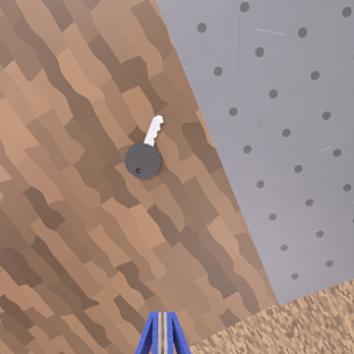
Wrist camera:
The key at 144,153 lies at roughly 215 mm from the camera.
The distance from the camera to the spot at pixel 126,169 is 221 mm.
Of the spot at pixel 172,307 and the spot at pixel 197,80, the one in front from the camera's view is the spot at pixel 197,80.
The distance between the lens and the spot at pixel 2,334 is 258 mm.
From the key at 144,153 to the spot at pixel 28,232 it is 106 mm.
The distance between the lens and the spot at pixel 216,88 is 207 mm.
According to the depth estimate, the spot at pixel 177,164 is 221 mm from the camera.
